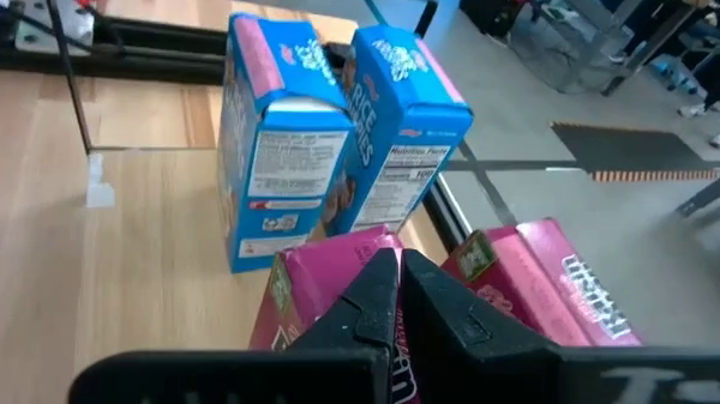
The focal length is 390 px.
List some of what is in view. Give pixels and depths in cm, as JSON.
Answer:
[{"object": "pink boxes", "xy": [532, 289], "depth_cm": 12.9}]

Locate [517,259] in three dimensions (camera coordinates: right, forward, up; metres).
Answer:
(0.055, 0.134, -0.020)

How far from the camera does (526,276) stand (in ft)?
0.43

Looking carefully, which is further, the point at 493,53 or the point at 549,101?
the point at 493,53

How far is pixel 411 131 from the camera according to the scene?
0.18m

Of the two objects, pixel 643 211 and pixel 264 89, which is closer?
pixel 264 89

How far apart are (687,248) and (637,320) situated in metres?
0.78

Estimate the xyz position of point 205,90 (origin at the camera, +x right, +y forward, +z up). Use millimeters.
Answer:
(-153, 389, 111)

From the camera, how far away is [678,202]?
2.29 metres

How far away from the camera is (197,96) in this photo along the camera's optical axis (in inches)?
14.98

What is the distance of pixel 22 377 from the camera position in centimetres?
20.6

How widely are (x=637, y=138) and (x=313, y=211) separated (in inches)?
125.22

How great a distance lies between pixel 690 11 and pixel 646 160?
1.01 metres

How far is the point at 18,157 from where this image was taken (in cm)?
28.2

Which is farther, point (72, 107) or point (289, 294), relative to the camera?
point (72, 107)

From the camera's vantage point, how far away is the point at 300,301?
102 millimetres

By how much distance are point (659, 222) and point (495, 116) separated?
1.06 m

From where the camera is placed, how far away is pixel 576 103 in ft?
8.86
